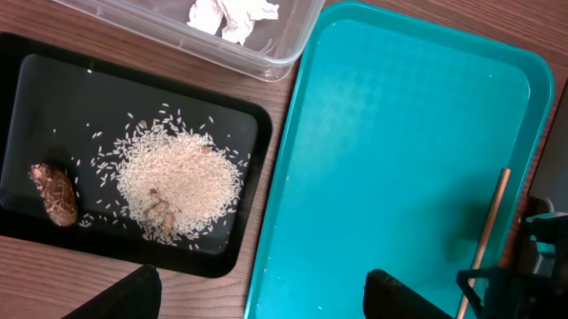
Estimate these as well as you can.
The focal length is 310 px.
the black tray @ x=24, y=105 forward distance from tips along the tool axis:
23.8 centimetres.
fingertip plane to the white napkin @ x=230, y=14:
25.6 centimetres.
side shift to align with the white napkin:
Left 3.2 centimetres.
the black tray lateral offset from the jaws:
Left 24.4 centimetres.
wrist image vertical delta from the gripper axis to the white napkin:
Up 7.8 centimetres.
